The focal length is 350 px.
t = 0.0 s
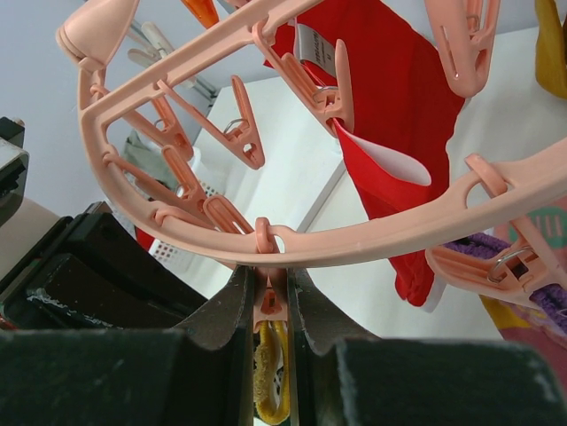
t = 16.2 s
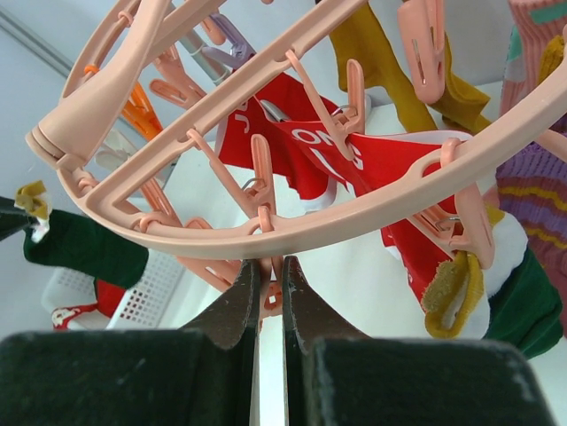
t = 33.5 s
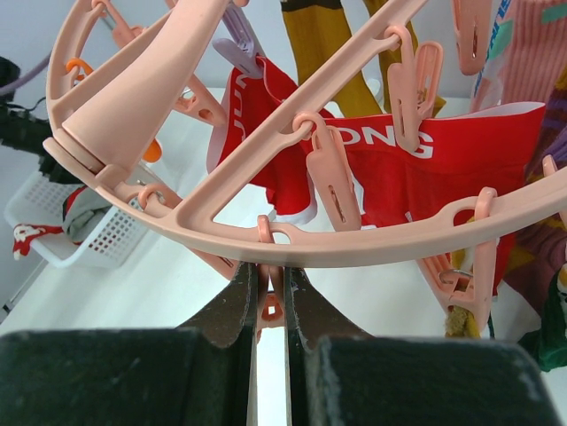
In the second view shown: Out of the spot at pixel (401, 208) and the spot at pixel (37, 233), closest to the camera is the spot at pixel (401, 208).
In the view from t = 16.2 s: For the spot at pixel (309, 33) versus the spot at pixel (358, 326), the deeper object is the spot at pixel (358, 326).
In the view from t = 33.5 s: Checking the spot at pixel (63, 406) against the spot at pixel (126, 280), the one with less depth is the spot at pixel (63, 406).
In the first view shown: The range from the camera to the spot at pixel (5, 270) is 14.8 cm.
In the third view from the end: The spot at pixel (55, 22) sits 71.9 cm from the camera.
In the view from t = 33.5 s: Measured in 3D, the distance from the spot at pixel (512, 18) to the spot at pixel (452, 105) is 34.9 cm.
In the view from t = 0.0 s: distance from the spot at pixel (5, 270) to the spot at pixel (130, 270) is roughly 5.0 cm
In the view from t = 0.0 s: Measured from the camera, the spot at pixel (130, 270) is 16.8 cm away.
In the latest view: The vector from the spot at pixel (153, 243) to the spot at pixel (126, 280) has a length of 7.7 cm.
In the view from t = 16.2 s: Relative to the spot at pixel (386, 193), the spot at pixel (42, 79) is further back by 65.0 cm.
